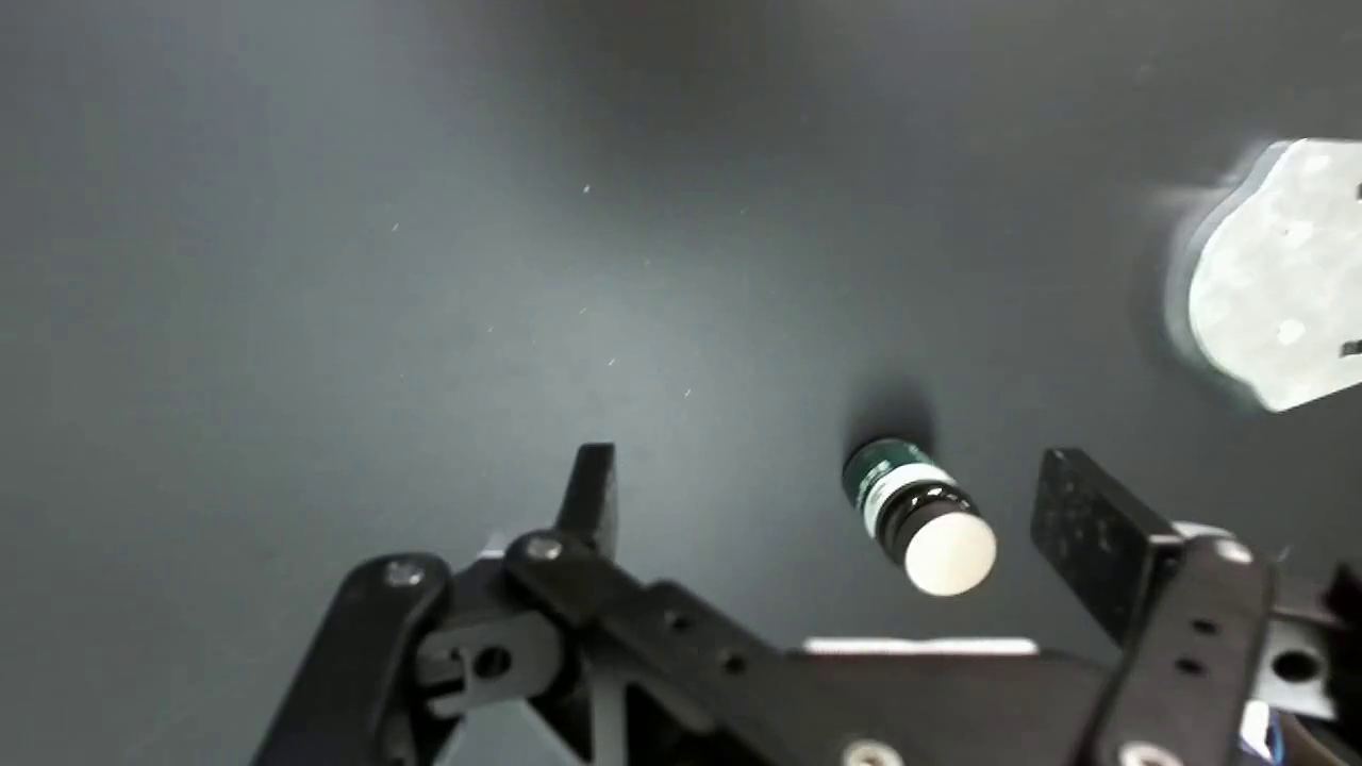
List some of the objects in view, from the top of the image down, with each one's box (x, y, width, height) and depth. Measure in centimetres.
white plastic object: [1170, 138, 192, 274]; 53.2 cm
small dark green bottle: [843, 438, 154, 158]; 46.2 cm

